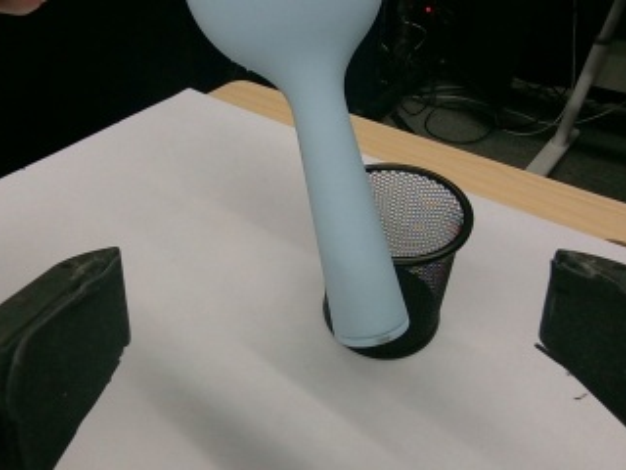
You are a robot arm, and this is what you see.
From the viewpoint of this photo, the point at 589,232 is 40.5 cm away.
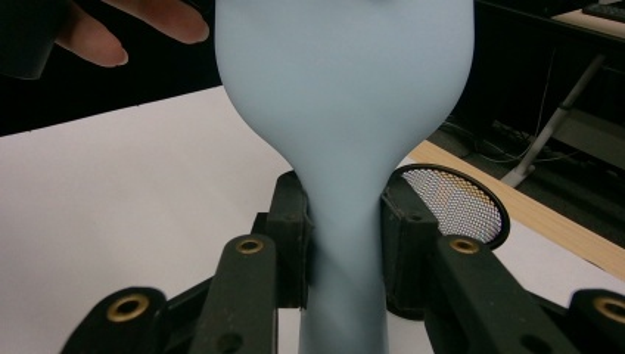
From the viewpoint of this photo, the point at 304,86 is 7.4 cm away.
